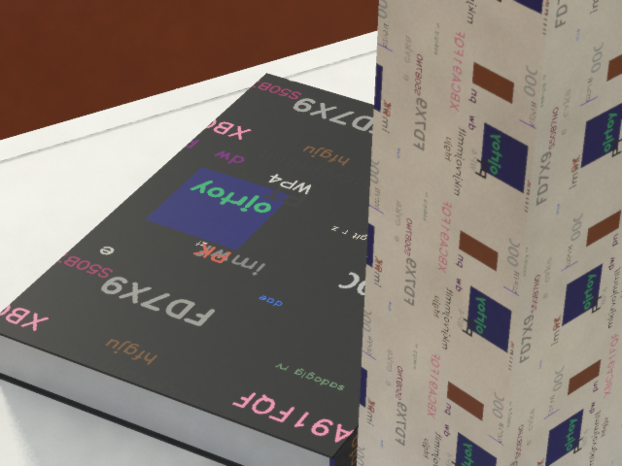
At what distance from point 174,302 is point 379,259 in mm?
145

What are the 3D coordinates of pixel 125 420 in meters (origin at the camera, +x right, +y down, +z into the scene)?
(-0.063, 0.064, 0.691)

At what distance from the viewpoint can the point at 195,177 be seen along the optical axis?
0.78m

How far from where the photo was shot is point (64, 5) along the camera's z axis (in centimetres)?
146.8

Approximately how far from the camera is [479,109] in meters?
0.53

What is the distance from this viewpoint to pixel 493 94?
52.2cm

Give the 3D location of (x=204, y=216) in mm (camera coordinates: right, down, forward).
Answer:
(-40, -6, 757)

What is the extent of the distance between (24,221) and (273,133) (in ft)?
0.34

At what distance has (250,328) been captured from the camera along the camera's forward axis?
702mm

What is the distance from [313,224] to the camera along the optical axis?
75.4 cm

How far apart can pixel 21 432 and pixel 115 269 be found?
0.07 meters

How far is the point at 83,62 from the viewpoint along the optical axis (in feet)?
4.94

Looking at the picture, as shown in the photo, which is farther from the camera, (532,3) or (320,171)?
(320,171)

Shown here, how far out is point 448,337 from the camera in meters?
0.58

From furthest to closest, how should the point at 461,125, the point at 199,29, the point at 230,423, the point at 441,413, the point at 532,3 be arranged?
the point at 199,29 → the point at 230,423 → the point at 441,413 → the point at 461,125 → the point at 532,3

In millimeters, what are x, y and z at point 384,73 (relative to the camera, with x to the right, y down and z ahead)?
(20, -43, 552)

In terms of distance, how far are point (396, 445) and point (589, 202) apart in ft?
0.36

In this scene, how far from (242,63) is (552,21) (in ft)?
3.67

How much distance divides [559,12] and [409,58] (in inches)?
2.18

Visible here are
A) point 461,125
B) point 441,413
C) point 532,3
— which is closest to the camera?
point 532,3

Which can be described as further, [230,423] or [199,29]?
[199,29]

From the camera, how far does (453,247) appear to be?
0.56m

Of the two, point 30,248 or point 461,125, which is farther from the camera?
point 30,248
